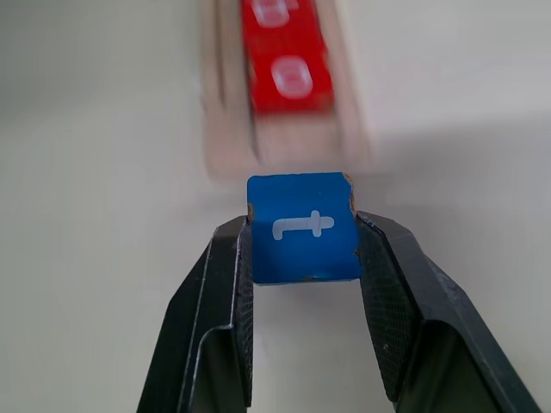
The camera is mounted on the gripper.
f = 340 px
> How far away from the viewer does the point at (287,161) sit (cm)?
Around 12.8cm.
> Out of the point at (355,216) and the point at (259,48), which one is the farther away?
The point at (259,48) is farther.
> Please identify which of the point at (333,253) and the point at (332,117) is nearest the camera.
It's the point at (333,253).
